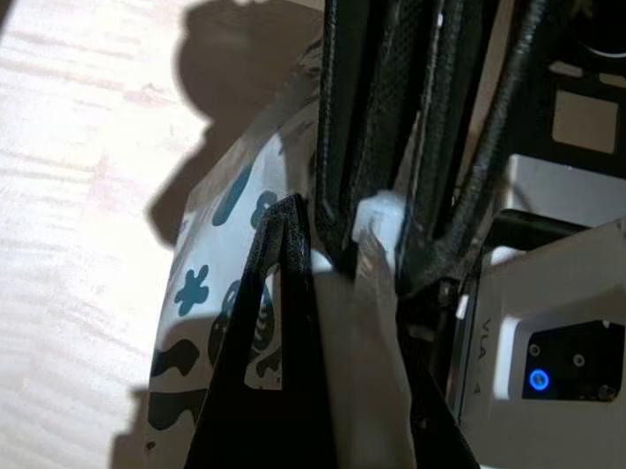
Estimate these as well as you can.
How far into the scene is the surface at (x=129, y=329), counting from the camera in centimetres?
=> 28.3 centimeters.
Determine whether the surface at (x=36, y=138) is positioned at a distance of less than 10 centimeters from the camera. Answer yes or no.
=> No.
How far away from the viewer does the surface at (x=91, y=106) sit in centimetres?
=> 30.6 centimeters.
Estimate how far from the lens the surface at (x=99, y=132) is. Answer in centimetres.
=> 30.4 centimeters.
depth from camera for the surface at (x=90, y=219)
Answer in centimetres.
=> 29.2 centimeters.
